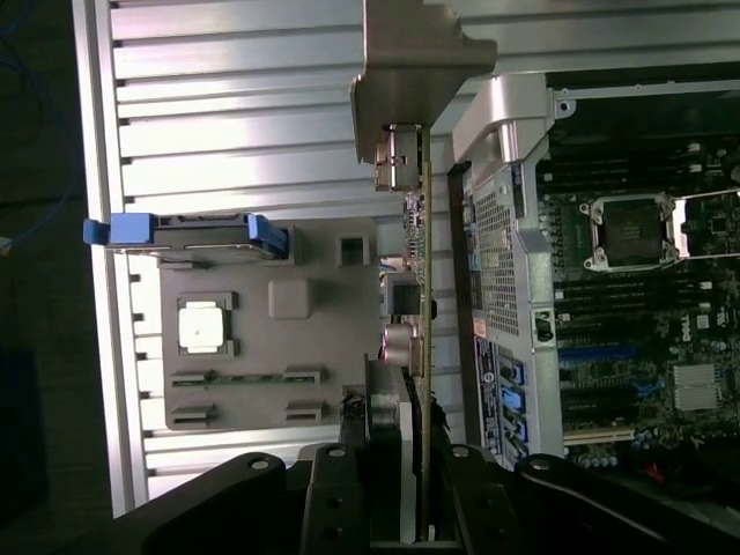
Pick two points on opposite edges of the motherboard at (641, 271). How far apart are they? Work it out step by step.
Real size ≈ 31.0 cm
Opposite edges: (637, 141), (648, 451)
Size in the image = √((648 − 637)² + (451 − 141)²) = 310 px
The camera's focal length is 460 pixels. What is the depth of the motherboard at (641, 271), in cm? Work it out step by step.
Distance from the camera = focal length × real size ÷ size in the image = 460 × 31.0 ÷ 310 = 46.0 cm
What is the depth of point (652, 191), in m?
0.45
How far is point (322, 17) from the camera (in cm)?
46.5
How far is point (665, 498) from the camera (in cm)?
39.9
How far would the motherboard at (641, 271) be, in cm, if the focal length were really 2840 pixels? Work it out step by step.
Distance from the camera = focal length × real size ÷ size in the image = 2840 × 31.0 ÷ 310 = 284.0 cm
